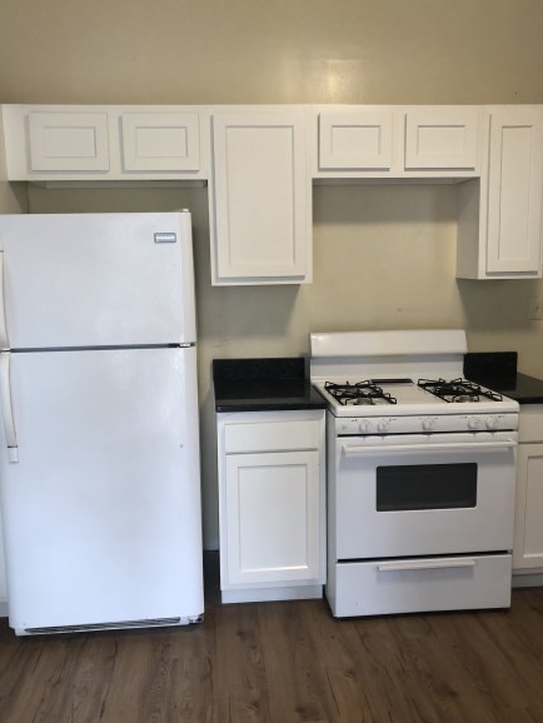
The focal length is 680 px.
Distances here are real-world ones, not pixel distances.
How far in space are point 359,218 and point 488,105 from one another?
2.35 feet

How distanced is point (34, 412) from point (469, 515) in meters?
1.73

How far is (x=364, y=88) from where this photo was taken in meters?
3.12

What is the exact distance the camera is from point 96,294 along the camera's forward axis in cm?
245

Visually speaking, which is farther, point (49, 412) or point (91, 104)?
point (91, 104)

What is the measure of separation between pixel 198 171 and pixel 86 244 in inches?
25.0

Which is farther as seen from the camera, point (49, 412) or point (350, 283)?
point (350, 283)

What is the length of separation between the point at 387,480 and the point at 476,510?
0.38 meters

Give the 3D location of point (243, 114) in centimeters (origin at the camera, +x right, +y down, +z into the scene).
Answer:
(-11, -100, 277)

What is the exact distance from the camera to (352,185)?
3183mm

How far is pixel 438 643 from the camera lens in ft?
8.47

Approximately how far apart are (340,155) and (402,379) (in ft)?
3.47

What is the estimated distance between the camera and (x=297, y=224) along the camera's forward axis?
9.37 feet

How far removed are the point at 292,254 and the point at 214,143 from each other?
548 mm

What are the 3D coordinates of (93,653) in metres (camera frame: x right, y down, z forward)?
(-0.68, 1.11, 2.55)

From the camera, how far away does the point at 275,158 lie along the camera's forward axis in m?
2.81

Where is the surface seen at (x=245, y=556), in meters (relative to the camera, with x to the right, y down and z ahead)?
(-0.11, 0.80, 2.77)

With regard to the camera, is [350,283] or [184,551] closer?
[184,551]

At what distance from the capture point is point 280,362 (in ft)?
10.5

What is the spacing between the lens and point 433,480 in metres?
2.70

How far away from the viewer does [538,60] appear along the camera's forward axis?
317 centimetres
